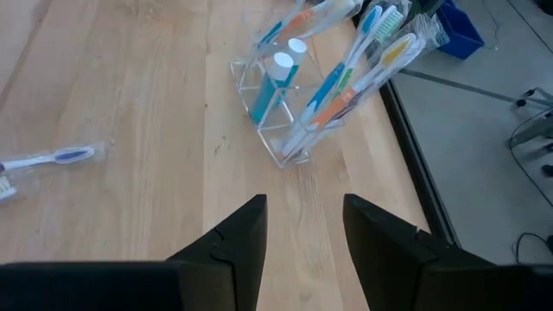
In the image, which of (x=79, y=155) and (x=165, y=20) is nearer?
(x=79, y=155)

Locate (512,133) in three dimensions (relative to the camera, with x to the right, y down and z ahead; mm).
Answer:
(2012, -208, 2360)

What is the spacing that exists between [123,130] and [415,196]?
38.2 cm

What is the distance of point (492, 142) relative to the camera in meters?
2.178

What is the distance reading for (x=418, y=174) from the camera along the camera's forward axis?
0.405 metres

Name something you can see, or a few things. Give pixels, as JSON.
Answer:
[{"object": "cup", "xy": [304, 102]}]

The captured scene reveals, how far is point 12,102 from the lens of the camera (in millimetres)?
267

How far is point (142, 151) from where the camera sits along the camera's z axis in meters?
0.290

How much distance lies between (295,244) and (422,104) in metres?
2.172

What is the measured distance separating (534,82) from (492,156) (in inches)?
71.54

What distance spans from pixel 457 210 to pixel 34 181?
1931 mm

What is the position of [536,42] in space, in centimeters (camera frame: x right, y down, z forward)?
(357.6, -159.1, 382.6)

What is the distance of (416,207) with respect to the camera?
1.267 feet

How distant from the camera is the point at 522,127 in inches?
96.92

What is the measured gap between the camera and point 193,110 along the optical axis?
1.108ft

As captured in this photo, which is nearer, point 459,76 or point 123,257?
point 123,257

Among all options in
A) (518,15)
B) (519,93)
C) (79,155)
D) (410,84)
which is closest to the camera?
(79,155)

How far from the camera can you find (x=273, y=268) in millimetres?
278
